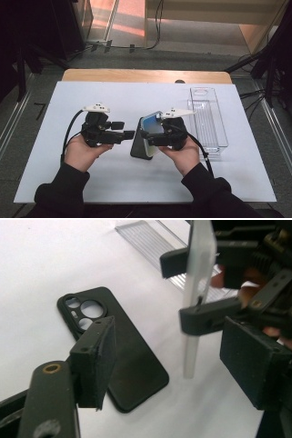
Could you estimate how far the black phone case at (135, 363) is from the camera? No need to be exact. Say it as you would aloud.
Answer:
Nine inches.
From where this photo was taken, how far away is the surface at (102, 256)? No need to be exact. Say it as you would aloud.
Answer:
Thirteen inches.
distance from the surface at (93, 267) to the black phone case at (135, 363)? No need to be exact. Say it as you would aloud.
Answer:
Seven inches.
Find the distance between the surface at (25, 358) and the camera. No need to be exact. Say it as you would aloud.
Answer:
Eight inches.
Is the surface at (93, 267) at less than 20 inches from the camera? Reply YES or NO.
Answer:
YES.
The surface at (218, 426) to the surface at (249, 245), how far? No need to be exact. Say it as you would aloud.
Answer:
Eight inches.
